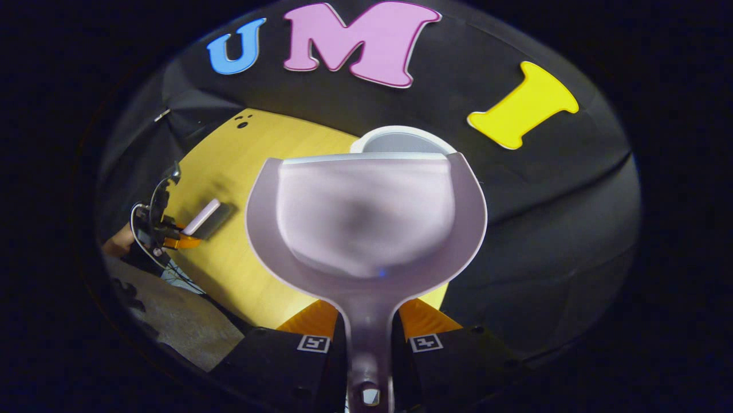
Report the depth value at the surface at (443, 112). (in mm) 359 millimetres
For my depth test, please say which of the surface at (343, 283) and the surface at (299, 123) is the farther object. the surface at (299, 123)
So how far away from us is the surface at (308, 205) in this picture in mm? 185 millimetres
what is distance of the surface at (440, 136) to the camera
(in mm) 439 millimetres
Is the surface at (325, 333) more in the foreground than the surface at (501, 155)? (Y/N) Y
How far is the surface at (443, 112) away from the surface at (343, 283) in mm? 453 millimetres
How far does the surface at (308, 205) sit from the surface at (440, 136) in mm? 428 millimetres
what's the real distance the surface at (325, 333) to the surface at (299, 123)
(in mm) 787 millimetres
